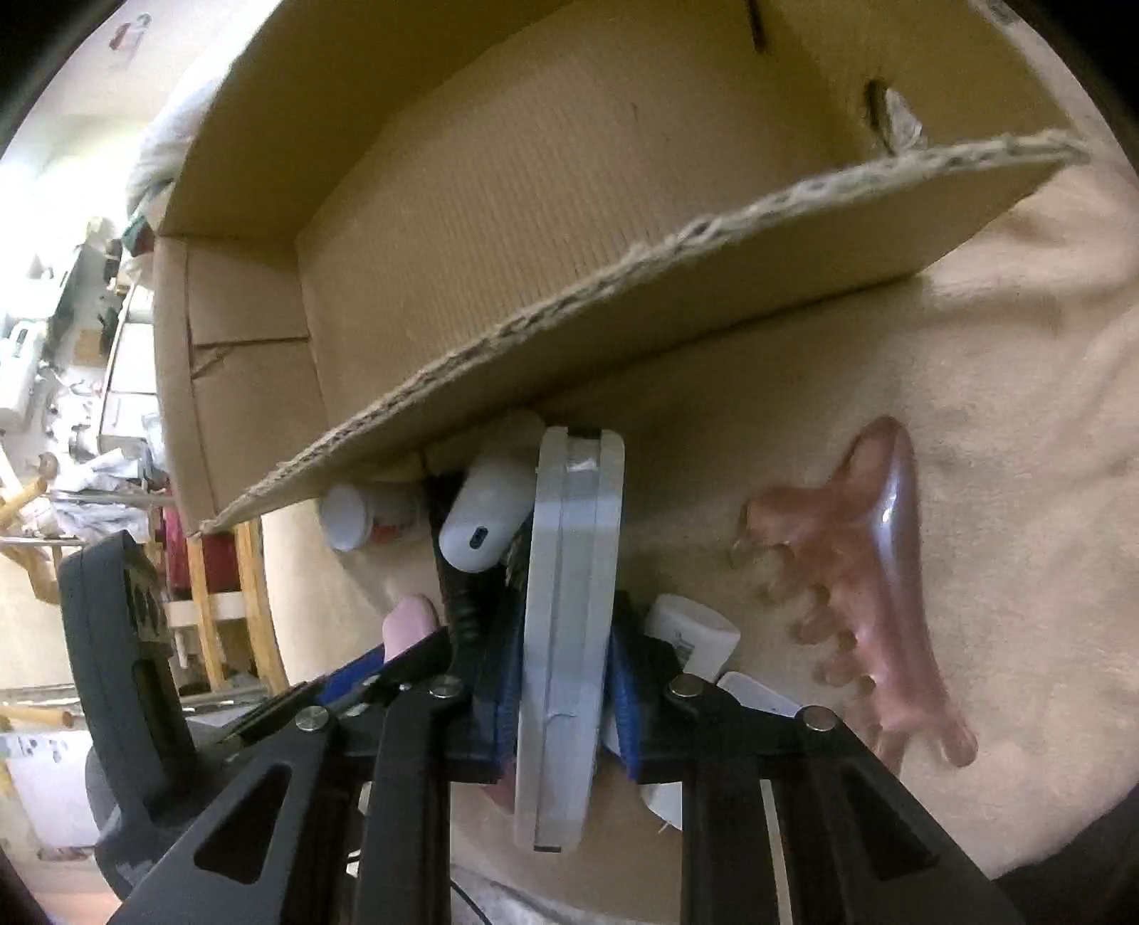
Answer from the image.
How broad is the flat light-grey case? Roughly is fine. It's about 2 centimeters across.
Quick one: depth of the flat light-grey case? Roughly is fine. It's about 10 centimeters away.
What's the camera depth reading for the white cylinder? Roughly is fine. Depth: 11 centimeters.
